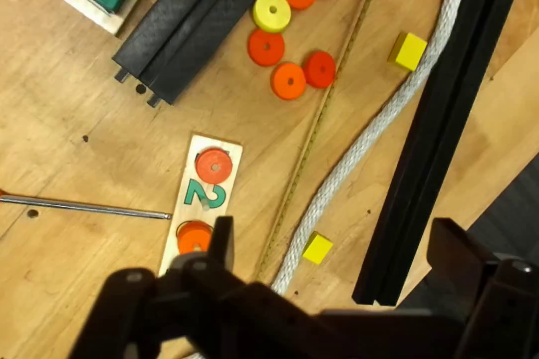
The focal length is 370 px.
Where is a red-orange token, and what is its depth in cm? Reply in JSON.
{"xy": [207, 172], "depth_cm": 36.5}
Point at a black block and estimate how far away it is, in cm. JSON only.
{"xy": [188, 45], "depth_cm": 33.1}
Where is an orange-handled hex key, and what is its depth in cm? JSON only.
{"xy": [82, 205], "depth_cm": 35.5}
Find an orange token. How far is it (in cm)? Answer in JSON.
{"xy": [192, 236], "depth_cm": 37.1}
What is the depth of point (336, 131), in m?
0.413
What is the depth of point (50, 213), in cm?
35.5
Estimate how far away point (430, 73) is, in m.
0.420
